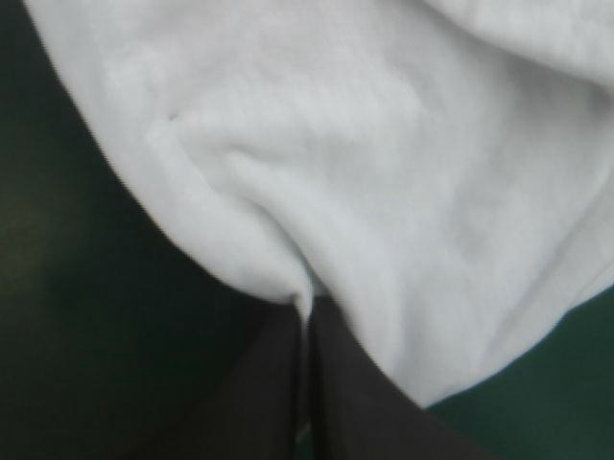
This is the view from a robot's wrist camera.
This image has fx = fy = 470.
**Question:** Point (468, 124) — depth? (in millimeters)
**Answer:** Approximately 114 mm.

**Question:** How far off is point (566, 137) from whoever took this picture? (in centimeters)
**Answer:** About 11.7 cm.

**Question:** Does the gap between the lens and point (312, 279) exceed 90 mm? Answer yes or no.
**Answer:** yes

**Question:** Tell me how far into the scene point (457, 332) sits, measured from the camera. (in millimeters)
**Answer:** About 119 mm.

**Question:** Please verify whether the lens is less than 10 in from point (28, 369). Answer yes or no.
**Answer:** yes

